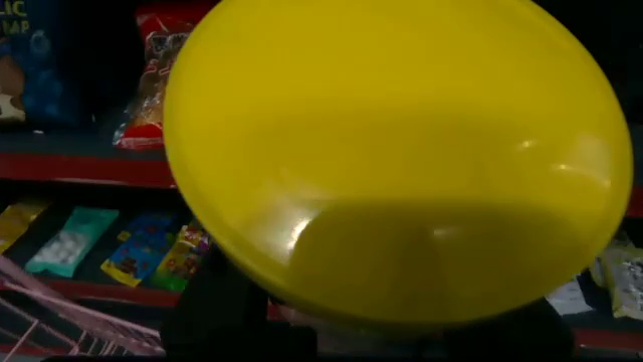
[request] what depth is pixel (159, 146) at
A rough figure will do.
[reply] 47 centimeters
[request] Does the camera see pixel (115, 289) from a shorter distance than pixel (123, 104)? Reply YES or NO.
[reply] NO
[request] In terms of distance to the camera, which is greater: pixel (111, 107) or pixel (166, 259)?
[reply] pixel (166, 259)
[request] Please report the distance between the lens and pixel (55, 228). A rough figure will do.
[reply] 88 centimeters
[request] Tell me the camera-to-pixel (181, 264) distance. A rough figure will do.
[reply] 78 centimeters
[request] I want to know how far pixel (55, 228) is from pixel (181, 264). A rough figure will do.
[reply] 41 centimeters
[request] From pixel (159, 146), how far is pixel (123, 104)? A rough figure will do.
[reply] 20 centimeters
